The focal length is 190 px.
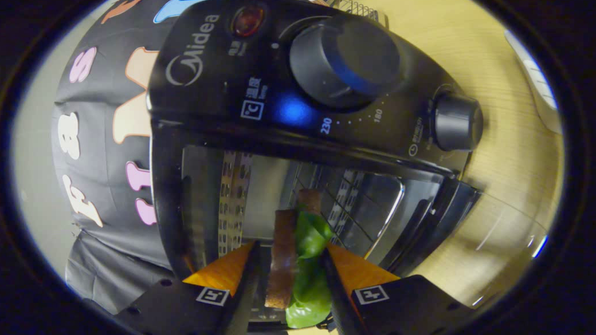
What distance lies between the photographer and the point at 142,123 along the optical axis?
42.9cm

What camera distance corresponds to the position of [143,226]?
56.6 cm

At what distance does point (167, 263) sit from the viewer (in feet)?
2.117

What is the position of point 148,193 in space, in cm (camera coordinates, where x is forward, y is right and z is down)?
(53.3, -55.6, 11.0)

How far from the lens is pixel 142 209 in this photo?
543mm

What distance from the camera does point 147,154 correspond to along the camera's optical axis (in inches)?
18.83

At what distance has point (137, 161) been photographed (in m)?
0.473

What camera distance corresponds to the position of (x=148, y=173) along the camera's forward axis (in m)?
0.509

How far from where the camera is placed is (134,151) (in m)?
0.457

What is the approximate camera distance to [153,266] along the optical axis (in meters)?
0.630
